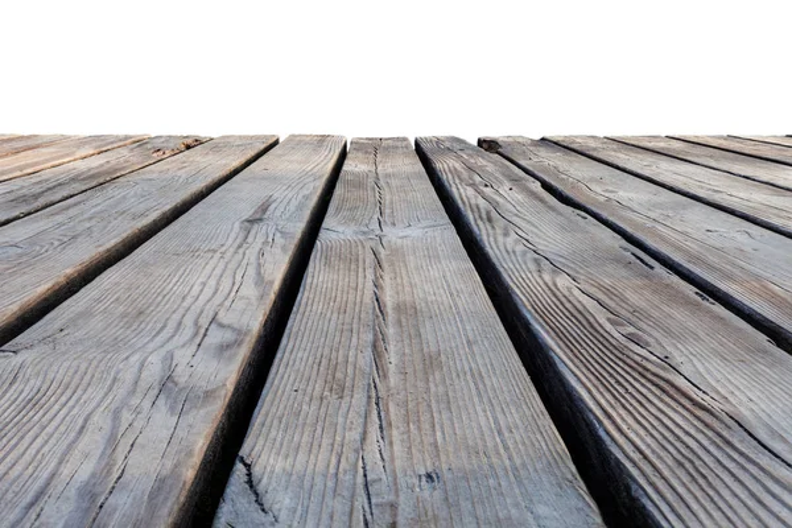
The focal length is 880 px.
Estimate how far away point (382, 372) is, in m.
0.684
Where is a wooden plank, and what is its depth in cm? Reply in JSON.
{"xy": [628, 355], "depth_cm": 71.6}
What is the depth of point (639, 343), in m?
0.737
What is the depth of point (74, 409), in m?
0.637
